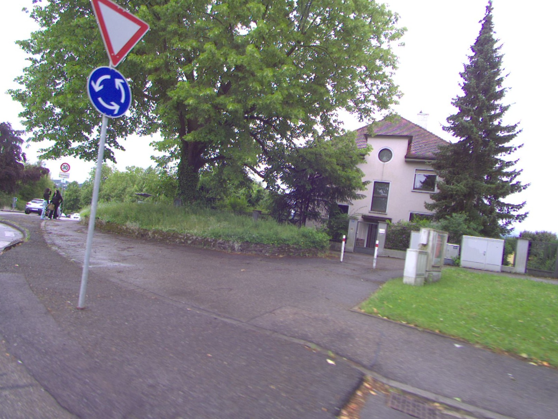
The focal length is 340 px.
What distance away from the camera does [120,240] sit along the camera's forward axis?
12145 mm

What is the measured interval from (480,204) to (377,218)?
6.57 metres

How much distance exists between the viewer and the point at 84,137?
43.4ft

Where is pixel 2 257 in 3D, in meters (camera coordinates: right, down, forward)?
(-5.74, 0.95, 6.89)

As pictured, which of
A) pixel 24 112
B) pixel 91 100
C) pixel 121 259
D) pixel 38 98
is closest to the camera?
pixel 91 100

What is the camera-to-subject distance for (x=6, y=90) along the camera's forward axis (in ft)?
41.6

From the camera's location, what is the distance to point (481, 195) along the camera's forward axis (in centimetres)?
1890

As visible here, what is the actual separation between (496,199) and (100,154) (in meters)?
19.0

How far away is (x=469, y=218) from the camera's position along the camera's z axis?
1776cm

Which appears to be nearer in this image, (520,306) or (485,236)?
(520,306)

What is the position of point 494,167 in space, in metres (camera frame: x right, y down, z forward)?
(12.01, -2.25, 19.80)

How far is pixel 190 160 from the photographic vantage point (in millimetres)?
17007

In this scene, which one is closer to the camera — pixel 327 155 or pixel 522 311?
pixel 522 311

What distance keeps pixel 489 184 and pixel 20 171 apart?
2222 inches

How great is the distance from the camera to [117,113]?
4365 mm

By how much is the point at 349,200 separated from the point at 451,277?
37.7ft

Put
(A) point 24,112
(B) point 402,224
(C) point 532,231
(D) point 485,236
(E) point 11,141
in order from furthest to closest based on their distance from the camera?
(E) point 11,141, (C) point 532,231, (B) point 402,224, (D) point 485,236, (A) point 24,112

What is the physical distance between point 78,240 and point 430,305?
1062 centimetres

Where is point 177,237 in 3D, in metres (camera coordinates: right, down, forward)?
(-3.70, 0.97, 12.38)

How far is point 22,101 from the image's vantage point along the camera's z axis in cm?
1310

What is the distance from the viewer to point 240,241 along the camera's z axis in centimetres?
1188

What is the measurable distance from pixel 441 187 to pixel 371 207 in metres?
5.22

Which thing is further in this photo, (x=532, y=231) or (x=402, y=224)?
(x=532, y=231)
